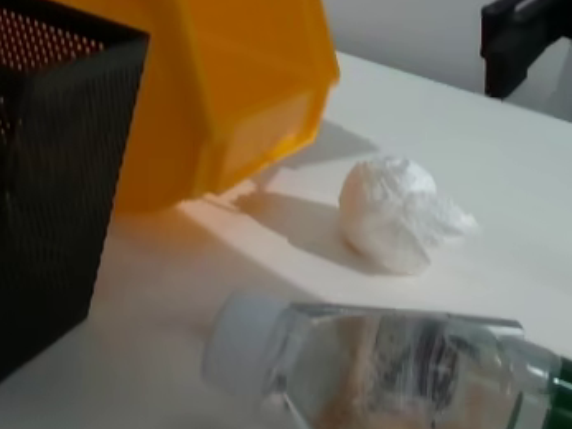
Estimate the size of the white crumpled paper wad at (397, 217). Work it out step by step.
Real size ≈ 5.3 cm
Edge pixels: (349, 169), (433, 253)
Apparent size = √((433 - 349)² + (253 - 169)²) = 119 px
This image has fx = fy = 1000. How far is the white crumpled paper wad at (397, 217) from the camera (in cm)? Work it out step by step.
Distance = focal length × real size / apparent size = 1000 × 5.3 / 119 = 44.5 cm
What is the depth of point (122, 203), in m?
0.42
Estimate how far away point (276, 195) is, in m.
0.50
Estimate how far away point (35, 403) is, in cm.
30.6
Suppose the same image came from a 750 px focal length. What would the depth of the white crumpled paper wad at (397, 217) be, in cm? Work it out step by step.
Distance = focal length × real size / apparent size = 750 × 5.3 / 119 = 33.4 cm
